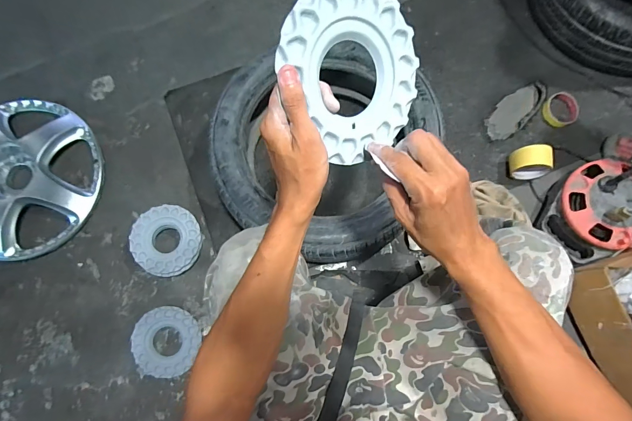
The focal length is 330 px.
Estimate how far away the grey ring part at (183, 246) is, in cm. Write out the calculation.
Opposite edges: (128, 241), (202, 241)
Actual size ≈ 18.5 cm
Apparent size = 202 - 128 = 74 px
Depth = focal length * actual size / apparent size = 330 * 18.5 / 74 = 82.5 cm
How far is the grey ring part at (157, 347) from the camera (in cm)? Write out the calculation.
Opposite edges: (165, 306), (165, 379)
Actual size ≈ 17.9 cm
Apparent size = 379 - 306 = 73 px
Depth = focal length * actual size / apparent size = 330 * 17.9 / 73 = 80.9 cm
